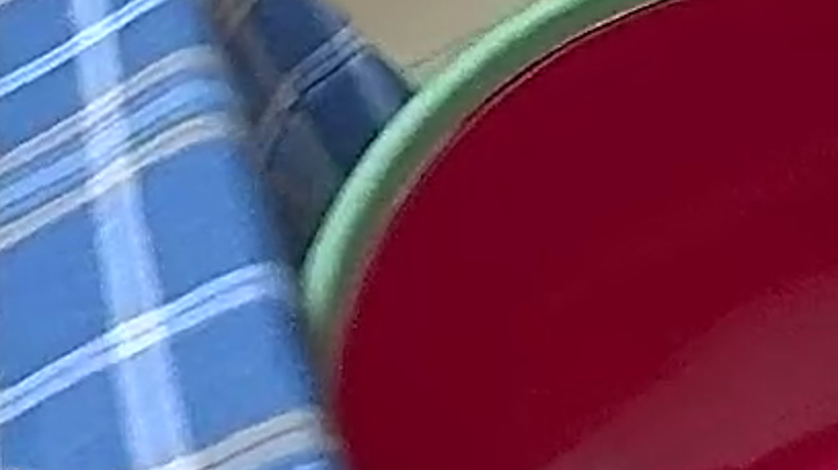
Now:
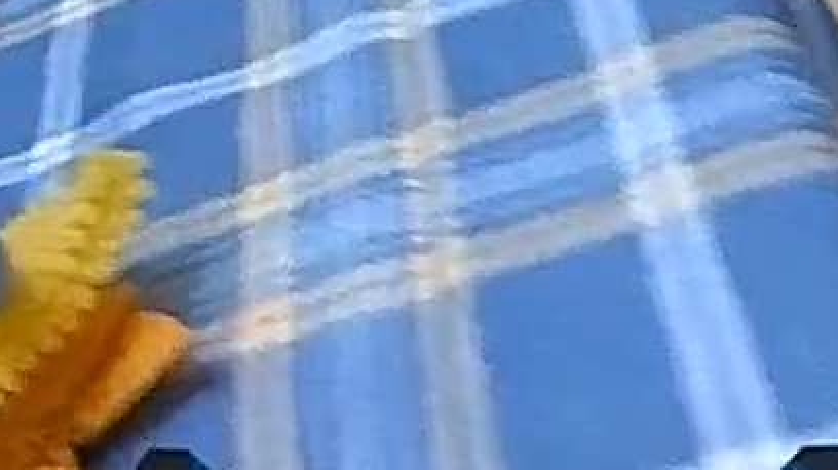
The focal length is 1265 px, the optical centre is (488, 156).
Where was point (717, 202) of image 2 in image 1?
[143, 172]
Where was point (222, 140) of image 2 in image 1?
out of view
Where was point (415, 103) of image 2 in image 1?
out of view
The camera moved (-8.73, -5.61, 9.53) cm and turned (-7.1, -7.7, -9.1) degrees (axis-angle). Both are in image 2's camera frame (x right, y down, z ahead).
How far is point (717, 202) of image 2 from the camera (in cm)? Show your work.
Match in image 1: (143, 172)
Lens distortion: too large to triangulate
Estimated depth ≈ 23.9 cm
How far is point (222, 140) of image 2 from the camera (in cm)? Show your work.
Match in image 1: out of view, so can't triangulate
Estimated depth ≈ 30.6 cm
